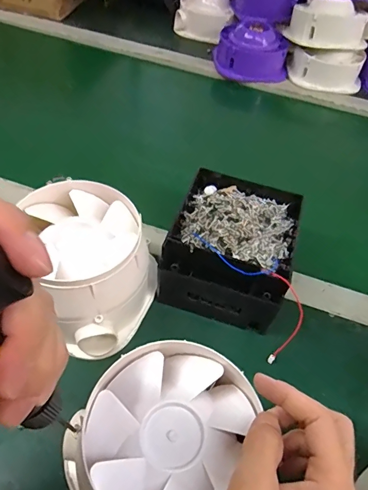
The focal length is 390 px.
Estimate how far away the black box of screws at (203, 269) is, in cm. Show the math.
Edges: (247, 180), (209, 318)
Real size ≈ 15.0 cm
Size in the image = √((247 − 209)² + (318 − 180)²) = 143 px
Depth = focal length × real size ÷ size in the image = 390 × 15.0 ÷ 143 = 40.9 cm
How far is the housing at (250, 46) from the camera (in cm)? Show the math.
Edges: (212, 51), (287, 51)
Real size ≈ 14.2 cm
Size in the image = 287 − 212 = 75 px
Depth = focal length × real size ÷ size in the image = 390 × 14.2 ÷ 75 = 73.8 cm
